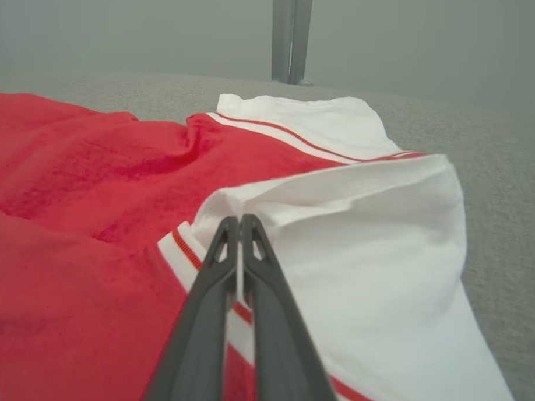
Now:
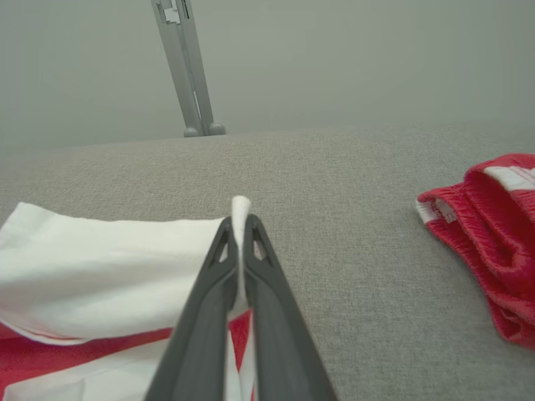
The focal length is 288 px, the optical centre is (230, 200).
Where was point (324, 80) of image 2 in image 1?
[451, 54]
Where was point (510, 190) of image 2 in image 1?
out of view
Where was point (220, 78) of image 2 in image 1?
[327, 29]
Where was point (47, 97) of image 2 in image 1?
[131, 17]
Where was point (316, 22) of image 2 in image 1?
out of view
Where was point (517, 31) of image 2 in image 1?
out of view
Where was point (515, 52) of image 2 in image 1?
out of view
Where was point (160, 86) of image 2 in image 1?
[255, 26]
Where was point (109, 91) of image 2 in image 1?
[198, 22]
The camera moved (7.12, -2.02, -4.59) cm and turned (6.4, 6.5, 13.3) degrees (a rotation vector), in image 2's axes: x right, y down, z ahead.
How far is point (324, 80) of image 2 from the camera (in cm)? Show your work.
Match in image 1: (451, 54)
Lens distortion: too large to triangulate
Depth by eye ≈ 61.9 cm
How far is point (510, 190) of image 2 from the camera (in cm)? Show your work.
Match in image 1: out of view, so can't triangulate
Depth by eye ≈ 15.7 cm
